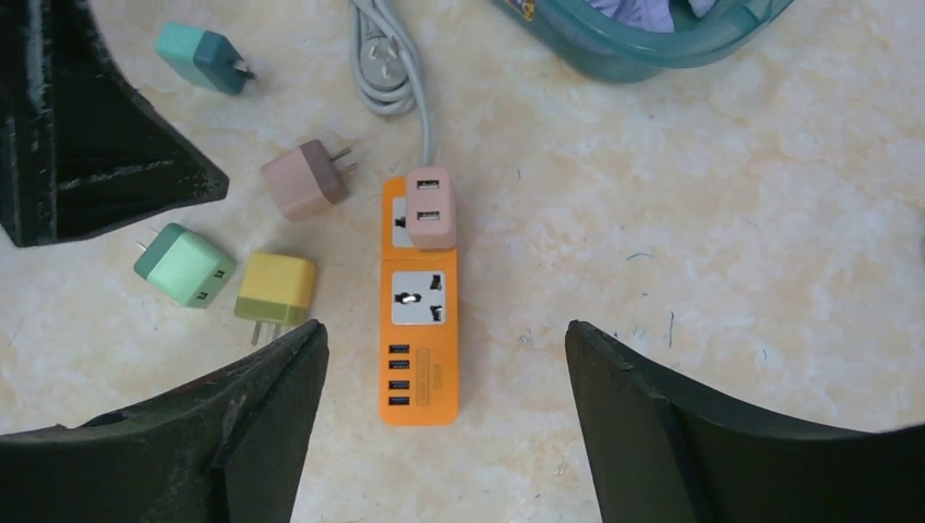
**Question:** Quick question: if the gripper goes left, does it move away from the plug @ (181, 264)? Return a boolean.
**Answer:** false

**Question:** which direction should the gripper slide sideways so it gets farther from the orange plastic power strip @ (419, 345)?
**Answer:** right

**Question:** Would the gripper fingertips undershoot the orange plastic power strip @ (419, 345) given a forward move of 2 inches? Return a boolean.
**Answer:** true

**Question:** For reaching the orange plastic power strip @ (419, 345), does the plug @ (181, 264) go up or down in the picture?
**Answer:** down

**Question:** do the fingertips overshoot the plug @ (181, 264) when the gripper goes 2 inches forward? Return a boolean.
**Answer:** false

